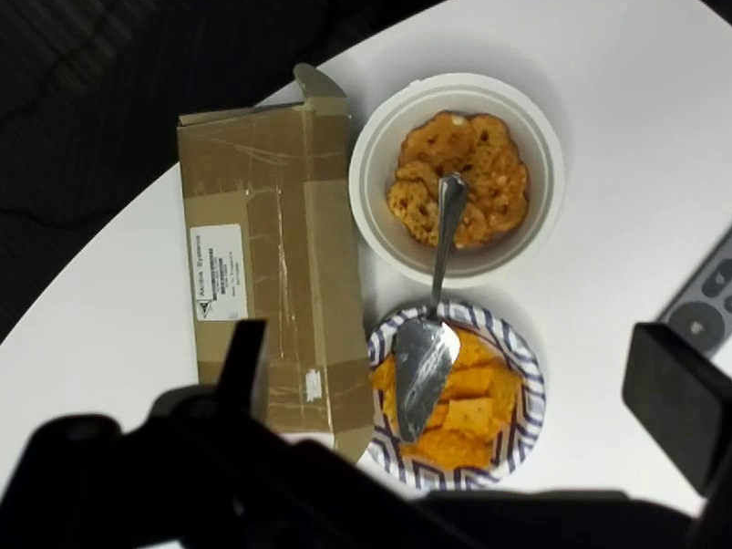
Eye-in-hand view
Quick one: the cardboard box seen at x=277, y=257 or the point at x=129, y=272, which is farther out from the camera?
The point at x=129, y=272 is further.

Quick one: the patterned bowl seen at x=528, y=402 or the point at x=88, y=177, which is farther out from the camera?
The point at x=88, y=177 is further.

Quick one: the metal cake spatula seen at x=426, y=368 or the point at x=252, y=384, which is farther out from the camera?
The metal cake spatula seen at x=426, y=368 is further.

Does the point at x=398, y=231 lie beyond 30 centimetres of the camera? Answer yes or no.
Yes

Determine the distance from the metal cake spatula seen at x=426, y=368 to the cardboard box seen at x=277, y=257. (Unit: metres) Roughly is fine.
Straight line: 0.15 metres.

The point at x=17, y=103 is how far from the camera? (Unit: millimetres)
Estimated at 1511 millimetres.

